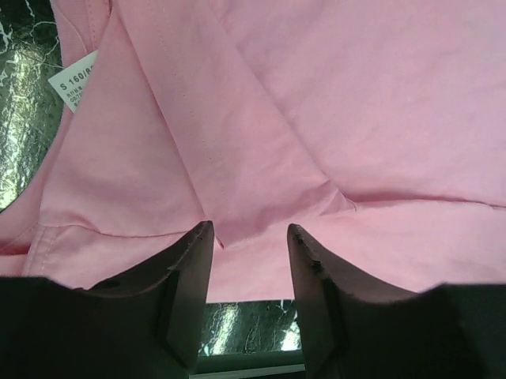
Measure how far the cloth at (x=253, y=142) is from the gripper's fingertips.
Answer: 7.2 cm
